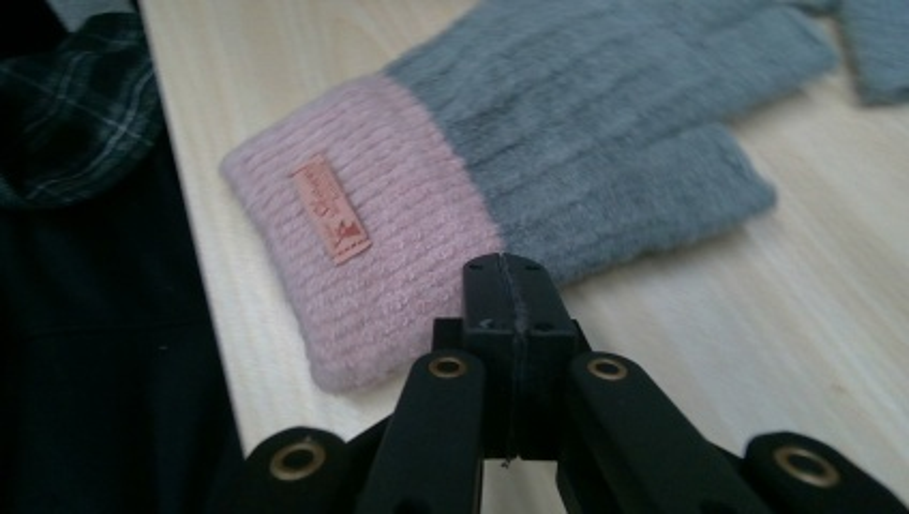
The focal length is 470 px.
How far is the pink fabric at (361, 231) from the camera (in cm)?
12.8
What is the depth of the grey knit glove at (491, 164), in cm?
12.8
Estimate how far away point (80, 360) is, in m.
0.205
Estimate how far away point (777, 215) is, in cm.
11.8
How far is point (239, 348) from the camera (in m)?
0.127
